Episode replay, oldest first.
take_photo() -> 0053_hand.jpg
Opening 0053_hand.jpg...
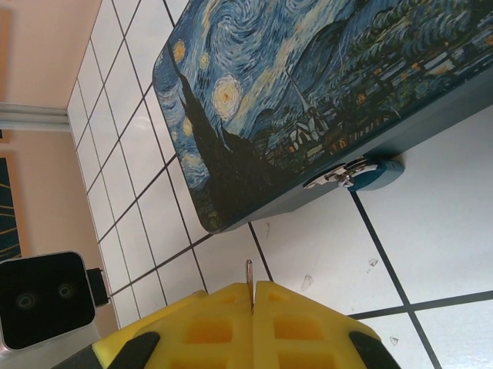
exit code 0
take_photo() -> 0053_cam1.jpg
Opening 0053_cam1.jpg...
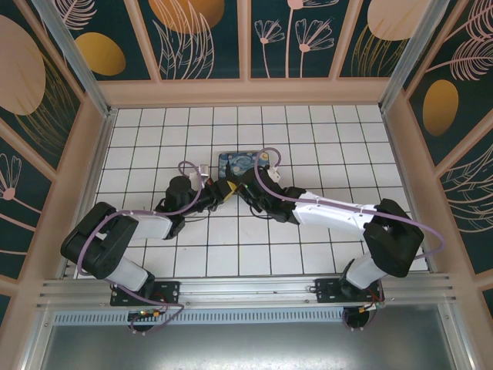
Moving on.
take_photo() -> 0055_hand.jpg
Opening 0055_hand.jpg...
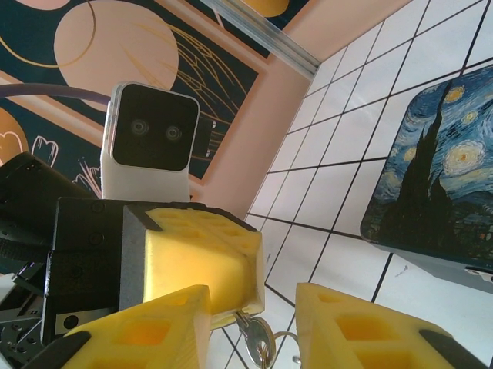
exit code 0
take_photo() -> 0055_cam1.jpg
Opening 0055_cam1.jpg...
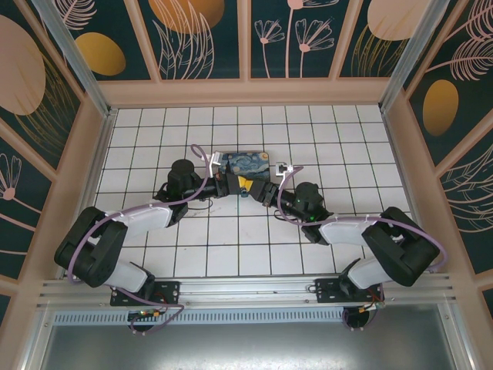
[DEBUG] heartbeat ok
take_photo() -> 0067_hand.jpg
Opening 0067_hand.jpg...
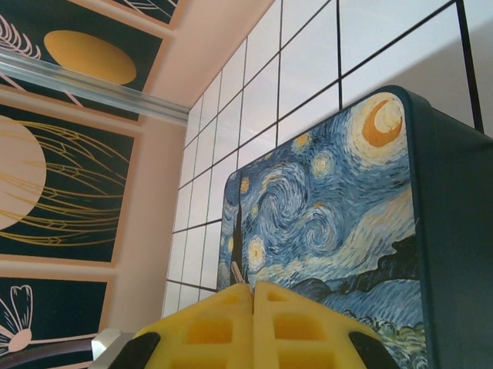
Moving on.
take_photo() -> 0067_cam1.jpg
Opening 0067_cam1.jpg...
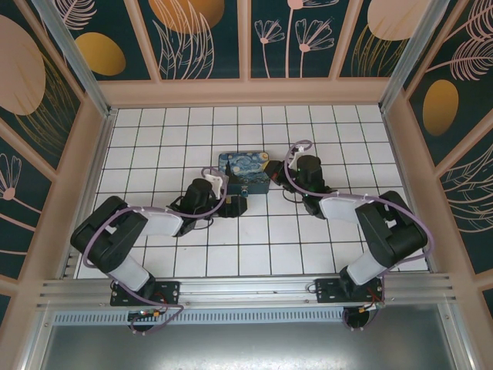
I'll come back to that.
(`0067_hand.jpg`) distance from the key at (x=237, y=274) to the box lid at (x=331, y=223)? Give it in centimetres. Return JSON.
{"estimate_cm": 9.8}
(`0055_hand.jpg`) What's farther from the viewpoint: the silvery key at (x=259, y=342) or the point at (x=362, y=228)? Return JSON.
{"estimate": "point at (x=362, y=228)"}
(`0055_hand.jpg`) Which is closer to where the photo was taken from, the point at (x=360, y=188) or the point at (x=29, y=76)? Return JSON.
{"estimate": "point at (x=360, y=188)"}
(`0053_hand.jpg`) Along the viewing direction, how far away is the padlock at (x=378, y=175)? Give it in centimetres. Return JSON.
{"estimate_cm": 15.6}
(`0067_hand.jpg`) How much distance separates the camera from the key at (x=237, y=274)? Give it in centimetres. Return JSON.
{"estimate_cm": 21.5}
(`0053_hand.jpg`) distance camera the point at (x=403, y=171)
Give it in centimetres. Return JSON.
{"estimate_cm": 16.9}
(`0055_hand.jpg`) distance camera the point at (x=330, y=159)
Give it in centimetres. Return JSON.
{"estimate_cm": 46.3}
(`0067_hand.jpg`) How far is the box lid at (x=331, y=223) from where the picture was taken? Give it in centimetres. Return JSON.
{"estimate_cm": 14.1}
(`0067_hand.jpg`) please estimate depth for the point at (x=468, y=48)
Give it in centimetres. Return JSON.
{"estimate_cm": 17.6}
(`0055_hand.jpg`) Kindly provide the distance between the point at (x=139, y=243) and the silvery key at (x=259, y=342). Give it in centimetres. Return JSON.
{"estimate_cm": 5.4}
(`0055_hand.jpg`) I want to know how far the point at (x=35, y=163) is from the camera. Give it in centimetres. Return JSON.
{"estimate_cm": 20.2}
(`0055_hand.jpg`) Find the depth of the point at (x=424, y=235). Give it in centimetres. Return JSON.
{"estimate_cm": 17.2}
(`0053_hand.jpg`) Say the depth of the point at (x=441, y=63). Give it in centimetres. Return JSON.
{"estimate_cm": 9.1}
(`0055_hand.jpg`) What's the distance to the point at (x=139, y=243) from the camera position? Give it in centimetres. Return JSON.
{"estimate_cm": 11.1}
